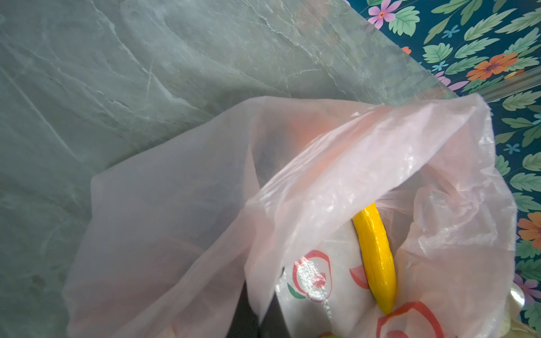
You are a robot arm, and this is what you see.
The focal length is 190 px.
Compare the point at (419,277) with the point at (55,171): which one is closer to the camera? Tell me briefly. Closer: the point at (55,171)
What's the additional depth of the point at (362,71) compared with the point at (75,226)? Tell me briefly. 20.2 centimetres more distance.
Estimate how far the point at (87,312) lies from the point at (362,71) in the physical scene. Tell me briefly. Close to 41.7 centimetres.
